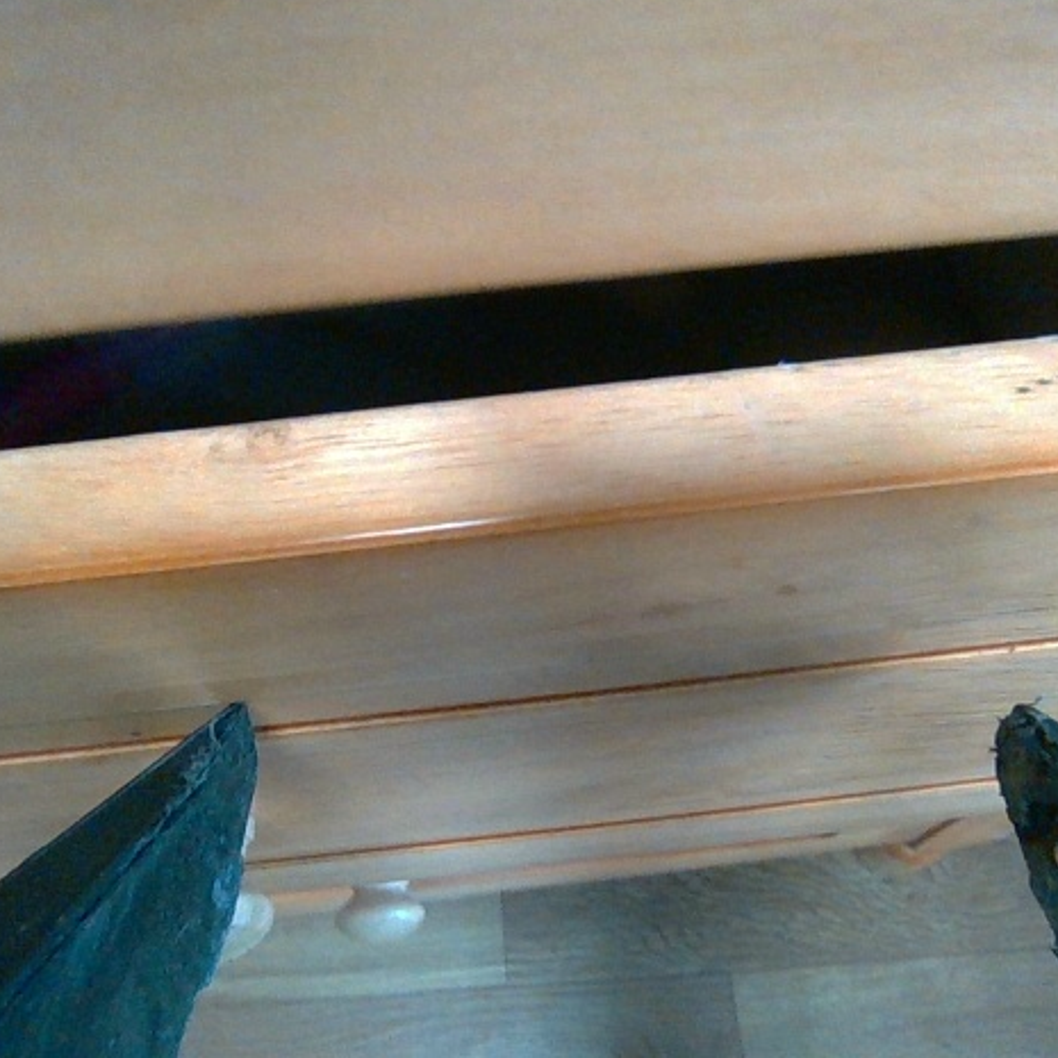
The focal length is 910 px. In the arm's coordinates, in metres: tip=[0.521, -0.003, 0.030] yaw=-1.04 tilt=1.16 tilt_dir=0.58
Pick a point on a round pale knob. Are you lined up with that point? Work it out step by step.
Round pale knob: pixel (383, 915)
Where the gripper would land if lowered vertically: (605, 726)
Offset right in the image: about -0.066 m
Offset up in the image: about 0.020 m (as if seen from straight overhead; perspective puts the point's pixel below the landing spot)
Image right, in the arm's axes = (cos(yaw), sin(yaw)) = (cos(-1.04), sin(-1.04)) = (0.506, -0.862)
Image up, in the arm's axes = (-sin(yaw), cos(yaw)) = (0.862, 0.506)
Move = offset right * image right + offset up * image up = -0.066 * (0.506, -0.862) + 0.020 * (0.862, 0.506) = (-0.016, 0.067) m
New position = tip + move = (0.521, -0.003) + (-0.016, 0.067) = (0.505, 0.064) m
Distance to move = sqrt((-0.016)^2 + 0.067^2) = 0.069 m
Lined up (within 0.02 m)? 0.069 >= 0.02, so no
